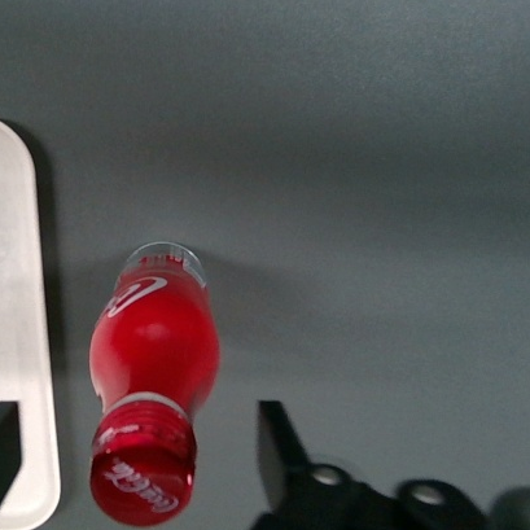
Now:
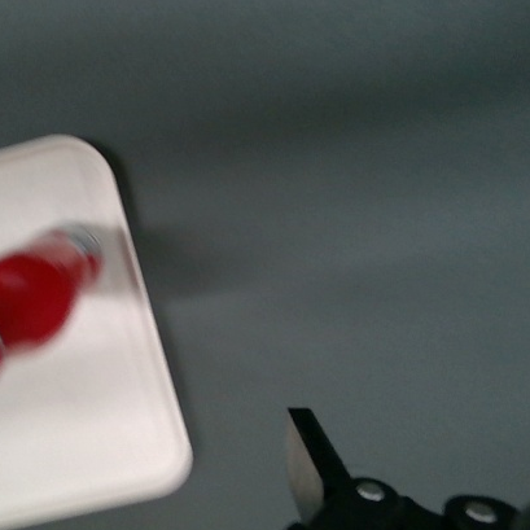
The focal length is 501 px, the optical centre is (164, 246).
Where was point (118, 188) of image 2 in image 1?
[39, 186]
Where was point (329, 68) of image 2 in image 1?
[305, 107]
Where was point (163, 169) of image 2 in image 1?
[95, 176]
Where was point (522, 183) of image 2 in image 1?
[482, 282]
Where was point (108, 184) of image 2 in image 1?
[27, 178]
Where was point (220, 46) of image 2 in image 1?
[189, 52]
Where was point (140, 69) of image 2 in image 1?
[92, 57]
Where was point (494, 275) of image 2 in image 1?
[429, 373]
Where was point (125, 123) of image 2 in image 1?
[62, 114]
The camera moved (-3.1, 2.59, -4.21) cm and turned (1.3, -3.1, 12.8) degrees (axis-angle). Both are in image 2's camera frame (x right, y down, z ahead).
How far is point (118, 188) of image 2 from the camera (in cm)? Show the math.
Same point in image 1: (39, 186)
Lens distortion: small
With the camera's turn undone = (39, 186) rotated by (-1.3, 3.1, -12.8) degrees = (59, 224)
Disparity in x = 59 − 118 = -59 px
Pixels from centre = 59 − 164 = -105 px
Depth = (focal length × move right − pixels from centre × move ahead) ÷ disparity = (501 × (-3.1) − (-105) × (-4.21)) ÷ (-59) = (-1553.1 − 442.05) ÷ (-59) = -1995.15 ÷ (-59) = 33.8 cm
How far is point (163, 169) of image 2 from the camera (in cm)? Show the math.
Same point in image 1: (95, 176)
Lens distortion: small
With the camera's turn undone = (95, 176) rotated by (-1.3, 3.1, -12.8) degrees = (110, 202)
Disparity in x = 110 − 163 = -53 px
Pixels from centre = 110 − 164 = -54 px
Depth = (focal length × move right − pixels from centre × move ahead) ÷ disparity = (501 × (-3.1) − (-54) × (-4.21)) ÷ (-53) = (-1553.1 − 227.34) ÷ (-53) = -1780.44 ÷ (-53) = 33.6 cm
